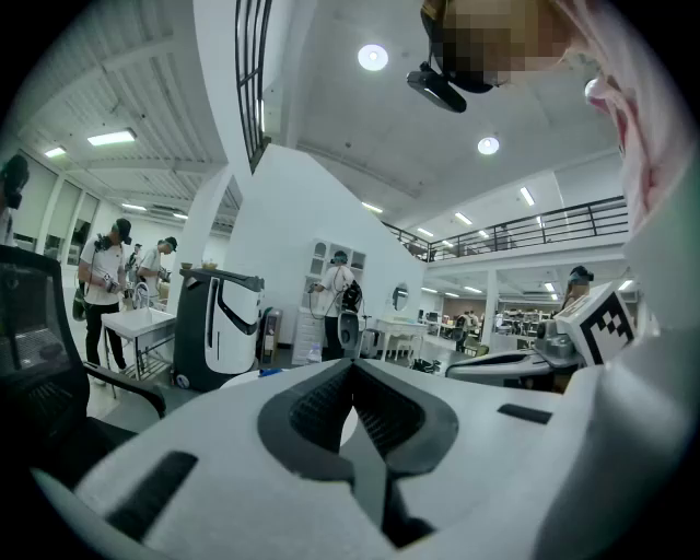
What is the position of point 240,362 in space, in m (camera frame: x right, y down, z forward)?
(-0.904, 0.691, 1.126)

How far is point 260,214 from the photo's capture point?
242.7 centimetres

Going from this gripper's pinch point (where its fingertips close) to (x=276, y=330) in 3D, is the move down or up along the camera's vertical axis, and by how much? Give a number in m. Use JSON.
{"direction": "down", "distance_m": 0.596}

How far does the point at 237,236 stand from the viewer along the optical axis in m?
2.28

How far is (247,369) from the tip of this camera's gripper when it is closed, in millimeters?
1594

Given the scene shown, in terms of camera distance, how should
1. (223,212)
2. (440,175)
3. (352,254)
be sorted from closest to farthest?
(352,254), (223,212), (440,175)

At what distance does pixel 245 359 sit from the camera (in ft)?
3.89

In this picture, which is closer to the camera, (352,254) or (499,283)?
(352,254)

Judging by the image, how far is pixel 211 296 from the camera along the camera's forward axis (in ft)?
3.45

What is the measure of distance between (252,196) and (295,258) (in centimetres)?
133.7

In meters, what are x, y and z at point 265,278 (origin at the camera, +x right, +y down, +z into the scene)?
(-1.321, -0.006, 2.410)

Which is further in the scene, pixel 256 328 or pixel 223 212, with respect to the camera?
pixel 223 212

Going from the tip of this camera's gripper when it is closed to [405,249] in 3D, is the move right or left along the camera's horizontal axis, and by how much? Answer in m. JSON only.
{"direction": "right", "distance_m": 1.194}

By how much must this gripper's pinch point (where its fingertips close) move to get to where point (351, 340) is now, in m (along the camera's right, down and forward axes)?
(0.011, 0.692, 1.800)

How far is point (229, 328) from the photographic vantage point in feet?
3.58

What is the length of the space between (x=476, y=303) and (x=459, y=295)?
2.722 feet

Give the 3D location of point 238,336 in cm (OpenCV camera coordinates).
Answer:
(-88.8, 46.2, 113.8)

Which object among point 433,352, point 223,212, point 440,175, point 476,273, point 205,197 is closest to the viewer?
point 205,197

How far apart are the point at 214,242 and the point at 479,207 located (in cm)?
923.9

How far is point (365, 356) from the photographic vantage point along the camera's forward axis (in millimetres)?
2582

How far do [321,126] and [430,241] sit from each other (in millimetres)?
6373

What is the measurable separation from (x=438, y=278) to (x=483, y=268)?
2.10m

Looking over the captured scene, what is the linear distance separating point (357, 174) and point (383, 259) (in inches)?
176.99

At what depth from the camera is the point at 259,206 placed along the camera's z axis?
2424mm

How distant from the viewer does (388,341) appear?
275.8cm

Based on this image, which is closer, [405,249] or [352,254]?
[352,254]

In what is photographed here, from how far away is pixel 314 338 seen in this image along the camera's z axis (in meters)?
2.11
